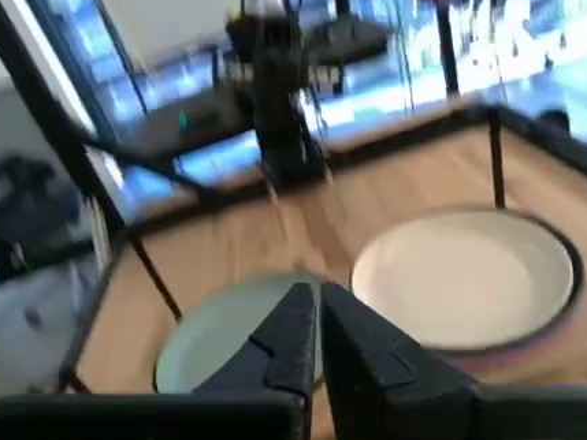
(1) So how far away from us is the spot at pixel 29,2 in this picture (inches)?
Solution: 119.2 in.
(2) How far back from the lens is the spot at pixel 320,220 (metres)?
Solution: 0.714 m.
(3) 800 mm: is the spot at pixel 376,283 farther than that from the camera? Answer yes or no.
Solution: No.
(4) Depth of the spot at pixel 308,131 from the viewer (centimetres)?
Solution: 80.9 cm.
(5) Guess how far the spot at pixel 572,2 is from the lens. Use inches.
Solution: 129.3 in.
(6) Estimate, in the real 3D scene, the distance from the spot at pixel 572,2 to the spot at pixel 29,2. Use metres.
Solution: 3.865 m.
